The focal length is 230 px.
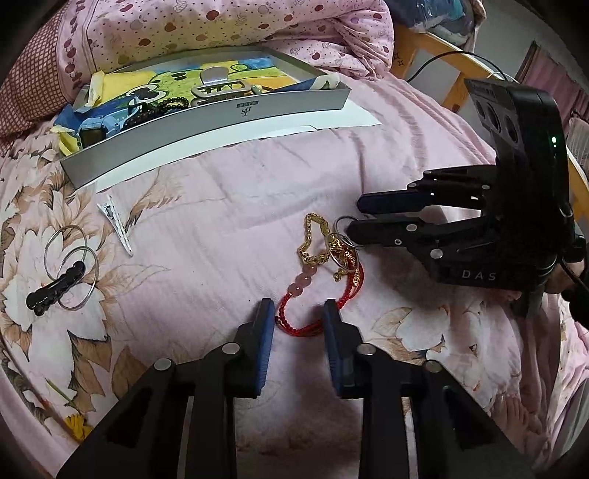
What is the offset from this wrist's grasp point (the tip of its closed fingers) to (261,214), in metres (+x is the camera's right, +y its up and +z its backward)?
(-0.022, 0.057, -0.015)

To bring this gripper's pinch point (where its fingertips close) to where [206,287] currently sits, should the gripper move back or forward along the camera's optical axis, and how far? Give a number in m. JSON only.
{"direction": "back", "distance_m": 0.019}

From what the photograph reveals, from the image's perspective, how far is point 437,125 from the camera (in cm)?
32.0

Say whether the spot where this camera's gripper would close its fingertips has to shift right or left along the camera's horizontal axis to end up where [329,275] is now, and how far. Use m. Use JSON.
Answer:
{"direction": "right", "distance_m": 0.021}

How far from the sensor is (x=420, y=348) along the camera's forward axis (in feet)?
0.397

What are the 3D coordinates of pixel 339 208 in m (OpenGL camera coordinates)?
(0.033, 0.030, -0.166)

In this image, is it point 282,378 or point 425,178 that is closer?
point 282,378

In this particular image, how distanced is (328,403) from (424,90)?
69.0cm

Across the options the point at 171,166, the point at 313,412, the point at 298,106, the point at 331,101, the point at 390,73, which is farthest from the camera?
the point at 390,73

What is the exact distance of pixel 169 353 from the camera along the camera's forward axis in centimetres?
8.8

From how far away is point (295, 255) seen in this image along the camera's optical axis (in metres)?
0.136

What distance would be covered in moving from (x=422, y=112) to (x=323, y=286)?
430 mm

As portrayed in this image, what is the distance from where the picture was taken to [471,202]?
0.437 ft

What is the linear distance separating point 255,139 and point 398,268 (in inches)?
6.51

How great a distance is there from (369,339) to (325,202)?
10.0 centimetres

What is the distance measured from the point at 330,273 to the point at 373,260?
3.6cm

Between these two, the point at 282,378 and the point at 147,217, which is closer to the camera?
the point at 282,378

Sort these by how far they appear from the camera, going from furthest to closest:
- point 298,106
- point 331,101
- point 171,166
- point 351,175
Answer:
point 331,101, point 298,106, point 351,175, point 171,166

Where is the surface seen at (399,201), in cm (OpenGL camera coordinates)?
(8.0, 3.6, -15.9)

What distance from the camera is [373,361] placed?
6.9cm

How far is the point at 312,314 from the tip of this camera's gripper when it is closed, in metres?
0.015

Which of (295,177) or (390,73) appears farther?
(390,73)

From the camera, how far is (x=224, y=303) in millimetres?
109

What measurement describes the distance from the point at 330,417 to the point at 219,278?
0.305 feet

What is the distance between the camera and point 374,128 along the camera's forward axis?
0.264 m

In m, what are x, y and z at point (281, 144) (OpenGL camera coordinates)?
(-0.013, 0.095, -0.193)

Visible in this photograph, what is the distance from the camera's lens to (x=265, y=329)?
9.3 cm
